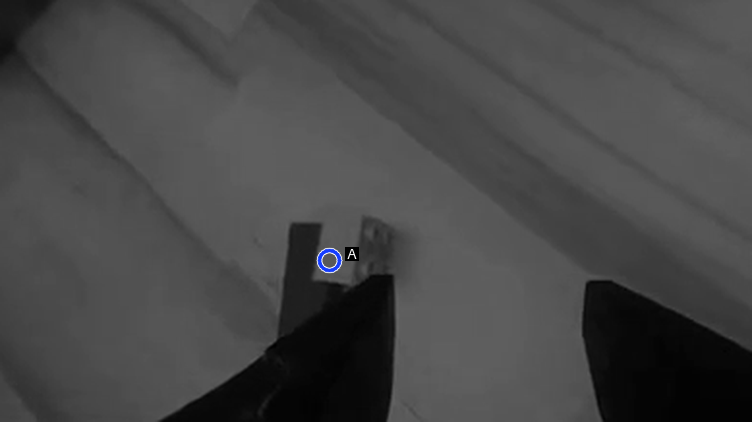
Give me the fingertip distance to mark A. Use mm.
175 millimeters
